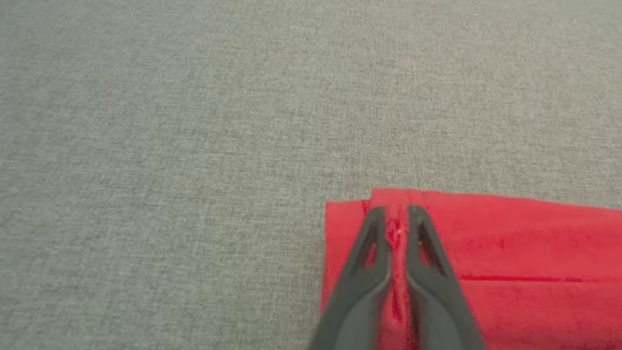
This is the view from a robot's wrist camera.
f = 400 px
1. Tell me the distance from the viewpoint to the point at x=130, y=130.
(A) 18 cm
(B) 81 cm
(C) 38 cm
A
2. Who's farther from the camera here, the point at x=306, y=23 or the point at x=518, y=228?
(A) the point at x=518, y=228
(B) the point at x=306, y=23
B
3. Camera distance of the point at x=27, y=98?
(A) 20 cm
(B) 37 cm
A
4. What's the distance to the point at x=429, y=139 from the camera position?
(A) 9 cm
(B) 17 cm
B
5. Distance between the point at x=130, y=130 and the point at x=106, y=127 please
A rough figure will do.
1 cm.
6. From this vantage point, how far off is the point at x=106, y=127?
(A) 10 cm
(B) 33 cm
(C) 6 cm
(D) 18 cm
D
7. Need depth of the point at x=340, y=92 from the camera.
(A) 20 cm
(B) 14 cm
A
